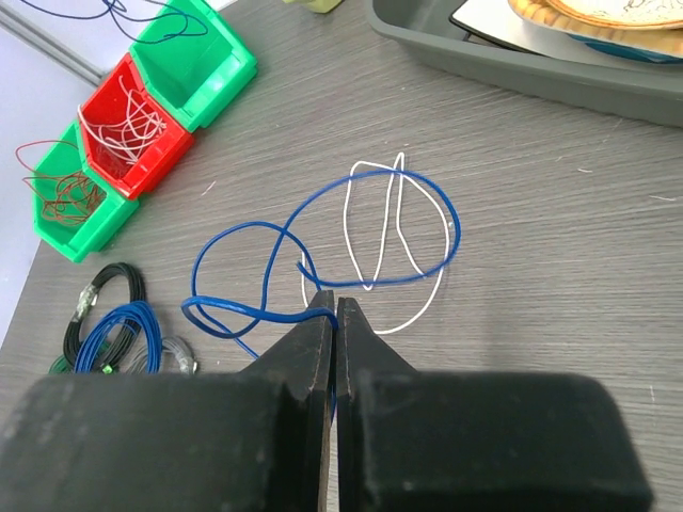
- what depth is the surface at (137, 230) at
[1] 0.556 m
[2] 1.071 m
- 1
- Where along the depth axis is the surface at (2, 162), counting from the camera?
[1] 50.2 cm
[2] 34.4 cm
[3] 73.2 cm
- 3
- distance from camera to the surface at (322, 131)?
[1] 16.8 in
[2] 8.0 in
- 1
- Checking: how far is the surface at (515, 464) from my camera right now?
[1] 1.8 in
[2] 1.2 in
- 2
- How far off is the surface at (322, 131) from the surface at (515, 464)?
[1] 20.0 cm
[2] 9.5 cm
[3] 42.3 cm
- 3
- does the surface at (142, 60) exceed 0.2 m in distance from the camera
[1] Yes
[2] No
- 1
